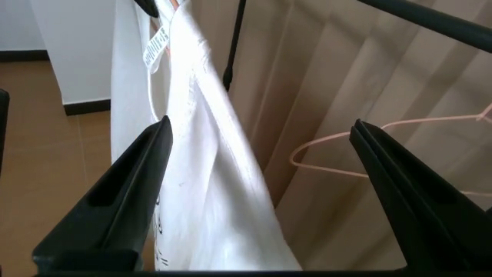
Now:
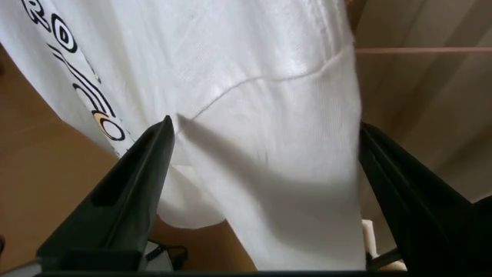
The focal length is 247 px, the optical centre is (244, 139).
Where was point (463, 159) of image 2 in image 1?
[389, 241]
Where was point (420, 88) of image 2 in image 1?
[360, 181]
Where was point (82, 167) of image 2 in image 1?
[43, 204]
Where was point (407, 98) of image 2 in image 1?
[350, 187]
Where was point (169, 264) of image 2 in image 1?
out of view
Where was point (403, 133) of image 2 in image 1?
[348, 214]
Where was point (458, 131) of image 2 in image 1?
[385, 218]
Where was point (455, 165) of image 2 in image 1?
[384, 246]
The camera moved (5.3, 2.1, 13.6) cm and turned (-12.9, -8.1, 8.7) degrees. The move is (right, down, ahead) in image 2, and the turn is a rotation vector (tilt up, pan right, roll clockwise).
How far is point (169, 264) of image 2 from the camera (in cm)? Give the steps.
Match in image 1: out of view, so can't triangulate
Depth by eye ≈ 76.9 cm
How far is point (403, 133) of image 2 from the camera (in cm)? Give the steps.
Match in image 1: (348, 214)
Lens distortion: small
With the camera's turn undone = (348, 214) rotated by (12.9, 8.1, -8.7) degrees = (394, 140)
Parallax in x = 394 - 403 = -9 px, too small to triangulate
Depth by eye ≈ 67.6 cm
